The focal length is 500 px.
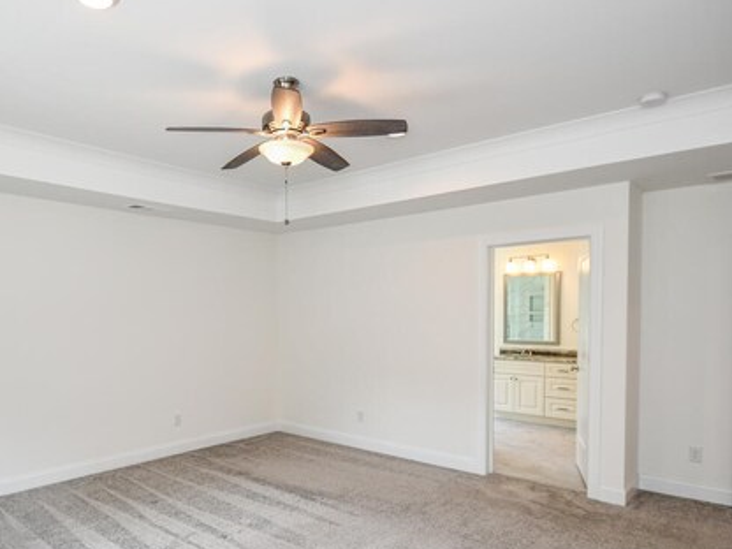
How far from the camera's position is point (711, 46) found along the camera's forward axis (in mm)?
2687

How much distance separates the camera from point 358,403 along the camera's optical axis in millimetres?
5423

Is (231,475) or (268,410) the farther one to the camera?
(268,410)

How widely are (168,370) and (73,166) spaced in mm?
2186

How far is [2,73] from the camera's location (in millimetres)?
2551

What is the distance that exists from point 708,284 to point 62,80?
184 inches

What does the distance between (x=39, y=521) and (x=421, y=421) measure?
334cm

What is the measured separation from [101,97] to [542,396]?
585 cm

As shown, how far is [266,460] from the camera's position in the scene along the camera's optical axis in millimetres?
4773

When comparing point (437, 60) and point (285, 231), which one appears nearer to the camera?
point (437, 60)

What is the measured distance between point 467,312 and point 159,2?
3529 mm

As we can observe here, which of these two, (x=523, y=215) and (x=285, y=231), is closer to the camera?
(x=523, y=215)

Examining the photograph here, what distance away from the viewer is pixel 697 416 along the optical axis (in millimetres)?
4176

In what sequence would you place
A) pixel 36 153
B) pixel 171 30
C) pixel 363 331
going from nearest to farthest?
pixel 171 30, pixel 36 153, pixel 363 331

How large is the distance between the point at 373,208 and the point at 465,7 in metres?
2.60

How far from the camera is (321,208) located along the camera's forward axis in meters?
5.05

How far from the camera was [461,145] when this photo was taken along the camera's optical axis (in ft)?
13.2

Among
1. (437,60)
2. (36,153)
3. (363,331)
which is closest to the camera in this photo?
(437,60)

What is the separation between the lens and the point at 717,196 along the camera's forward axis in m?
4.20

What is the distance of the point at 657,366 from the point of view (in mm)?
4328

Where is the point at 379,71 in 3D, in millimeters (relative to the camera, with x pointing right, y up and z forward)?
(50, 1061, 2783)

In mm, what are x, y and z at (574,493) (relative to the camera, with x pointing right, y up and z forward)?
(1638, -1760, 4112)

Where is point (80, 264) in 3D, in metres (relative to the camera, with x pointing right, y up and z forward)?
(-2.56, 0.08, 4.27)
